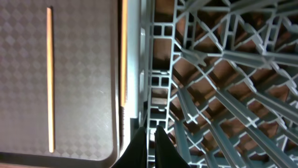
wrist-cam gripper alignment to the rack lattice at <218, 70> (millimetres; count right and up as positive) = (+98, +0)
